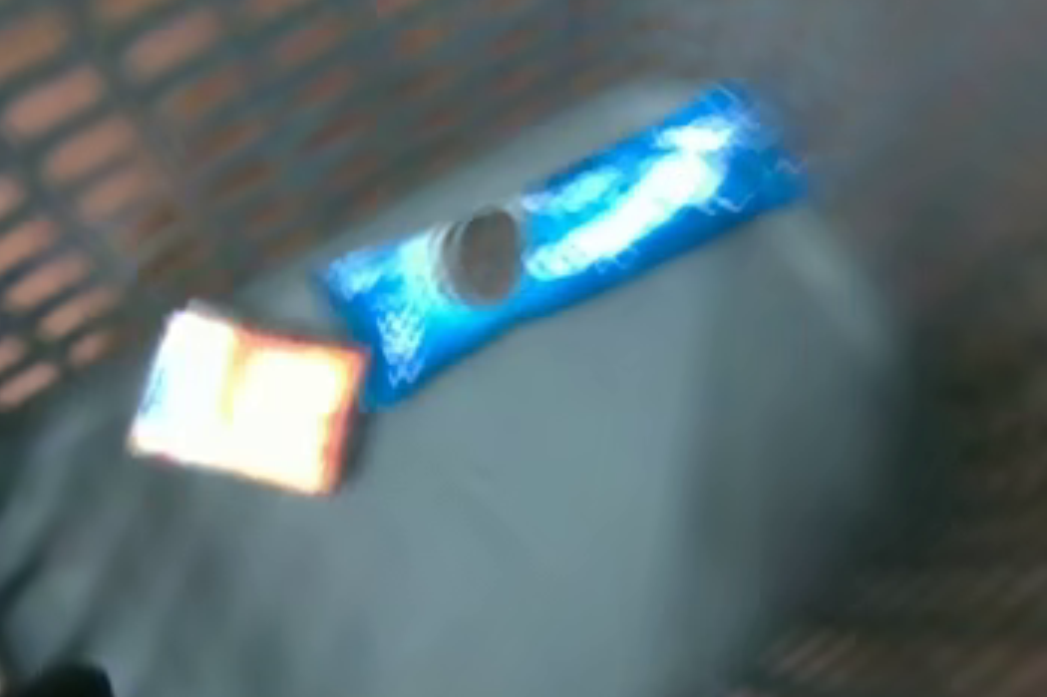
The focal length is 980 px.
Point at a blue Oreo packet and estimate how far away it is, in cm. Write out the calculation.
Position in the image: (438, 288)
Opposite edges: (355, 336), (770, 129)
Span in the image = sqrt((770 - 355)^2 + (336 - 129)^2) = 464 px
True span ≈ 19.4 cm
Depth = focal length * true span / span in the image = 980 * 19.4 / 464 = 41.0 cm
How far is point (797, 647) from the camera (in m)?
0.350
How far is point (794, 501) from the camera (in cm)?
38.6
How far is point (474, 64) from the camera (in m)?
0.362
